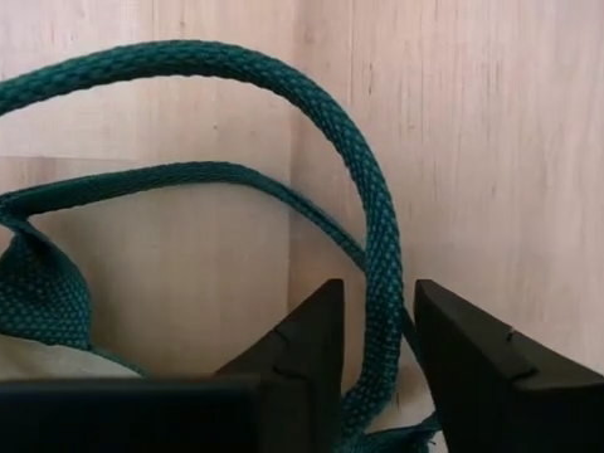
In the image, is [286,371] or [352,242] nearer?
[286,371]

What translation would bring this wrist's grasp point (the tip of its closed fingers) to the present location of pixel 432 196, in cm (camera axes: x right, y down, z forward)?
(1.8, -2.9, 1.2)

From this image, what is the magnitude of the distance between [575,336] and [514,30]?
0.311 feet

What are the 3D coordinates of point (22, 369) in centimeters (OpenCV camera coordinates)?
(-7.0, 3.6, 10.9)

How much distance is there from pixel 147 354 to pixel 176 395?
0.104 m

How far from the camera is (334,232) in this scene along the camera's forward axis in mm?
121

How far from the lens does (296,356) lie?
0.217 feet

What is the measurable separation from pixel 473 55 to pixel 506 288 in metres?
0.071

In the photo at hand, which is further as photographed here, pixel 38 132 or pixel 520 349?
pixel 38 132

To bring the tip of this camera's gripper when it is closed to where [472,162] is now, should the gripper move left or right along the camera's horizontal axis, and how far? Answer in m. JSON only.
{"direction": "right", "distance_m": 0.030}

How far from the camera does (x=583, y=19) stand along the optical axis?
11.1cm

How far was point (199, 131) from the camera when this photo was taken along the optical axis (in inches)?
4.90

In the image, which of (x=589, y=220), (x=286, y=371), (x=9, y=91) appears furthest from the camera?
(x=589, y=220)

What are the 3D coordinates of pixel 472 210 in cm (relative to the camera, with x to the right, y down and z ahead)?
(5.2, -0.5, 11.9)

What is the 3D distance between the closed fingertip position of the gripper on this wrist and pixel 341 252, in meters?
0.021

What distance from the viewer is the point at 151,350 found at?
130 millimetres

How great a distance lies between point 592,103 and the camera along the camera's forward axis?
0.112m

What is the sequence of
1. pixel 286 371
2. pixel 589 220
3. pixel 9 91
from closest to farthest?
pixel 286 371, pixel 9 91, pixel 589 220

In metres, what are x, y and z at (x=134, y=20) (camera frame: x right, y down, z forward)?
(-0.050, -0.062, 0.129)

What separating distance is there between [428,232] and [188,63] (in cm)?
7.9

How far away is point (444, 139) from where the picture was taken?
0.389 feet

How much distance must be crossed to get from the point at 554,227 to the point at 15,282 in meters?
0.151

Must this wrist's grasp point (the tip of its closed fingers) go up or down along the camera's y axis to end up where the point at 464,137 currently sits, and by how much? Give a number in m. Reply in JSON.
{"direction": "up", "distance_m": 0.047}

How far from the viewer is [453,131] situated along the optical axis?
0.388ft

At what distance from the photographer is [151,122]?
0.414 ft

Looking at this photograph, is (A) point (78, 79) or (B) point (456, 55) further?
(B) point (456, 55)

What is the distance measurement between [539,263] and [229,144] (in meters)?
0.100
